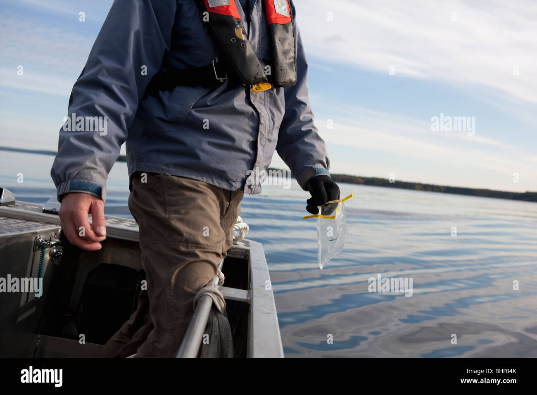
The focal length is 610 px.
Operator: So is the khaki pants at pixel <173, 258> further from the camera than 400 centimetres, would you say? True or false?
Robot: false
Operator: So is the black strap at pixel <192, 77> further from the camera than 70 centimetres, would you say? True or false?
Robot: true
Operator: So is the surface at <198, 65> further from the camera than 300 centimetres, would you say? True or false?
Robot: false
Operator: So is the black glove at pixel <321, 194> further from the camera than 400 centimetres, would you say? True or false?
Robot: false
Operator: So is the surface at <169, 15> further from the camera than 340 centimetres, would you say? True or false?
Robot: false
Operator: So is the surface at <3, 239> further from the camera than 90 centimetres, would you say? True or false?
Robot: true
